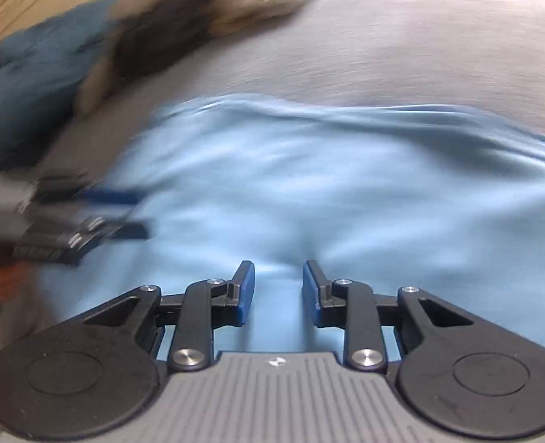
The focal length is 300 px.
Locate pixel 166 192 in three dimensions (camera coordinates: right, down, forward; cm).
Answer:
(-9.3, -2.4, 25.7)

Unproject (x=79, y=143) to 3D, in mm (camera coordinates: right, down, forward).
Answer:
(-387, -148, 509)

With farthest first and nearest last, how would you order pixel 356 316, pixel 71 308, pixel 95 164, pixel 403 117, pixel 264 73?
pixel 95 164
pixel 264 73
pixel 71 308
pixel 403 117
pixel 356 316

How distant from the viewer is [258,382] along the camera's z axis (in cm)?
5.2

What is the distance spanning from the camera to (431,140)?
16.5 centimetres

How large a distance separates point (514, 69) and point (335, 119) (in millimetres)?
171

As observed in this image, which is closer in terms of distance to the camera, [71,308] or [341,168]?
[341,168]

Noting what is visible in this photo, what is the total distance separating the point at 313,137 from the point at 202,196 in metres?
0.097

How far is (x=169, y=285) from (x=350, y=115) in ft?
0.573

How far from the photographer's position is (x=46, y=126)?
0.622 meters

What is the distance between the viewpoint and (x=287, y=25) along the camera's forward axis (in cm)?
39.0

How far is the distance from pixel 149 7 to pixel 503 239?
72.8 centimetres

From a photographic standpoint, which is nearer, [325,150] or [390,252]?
[390,252]

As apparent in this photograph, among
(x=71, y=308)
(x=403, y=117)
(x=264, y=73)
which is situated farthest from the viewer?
(x=264, y=73)

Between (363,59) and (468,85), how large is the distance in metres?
0.111

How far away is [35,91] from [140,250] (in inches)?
28.39

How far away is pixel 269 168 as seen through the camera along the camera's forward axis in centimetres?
22.0

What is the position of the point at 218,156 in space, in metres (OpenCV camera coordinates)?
(-0.046, -0.055, 0.251)

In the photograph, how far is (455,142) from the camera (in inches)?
6.08

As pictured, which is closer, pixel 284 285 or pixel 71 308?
pixel 284 285

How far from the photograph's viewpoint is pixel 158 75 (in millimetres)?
507

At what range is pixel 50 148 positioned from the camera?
64.6 centimetres

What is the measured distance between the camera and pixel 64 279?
0.272m
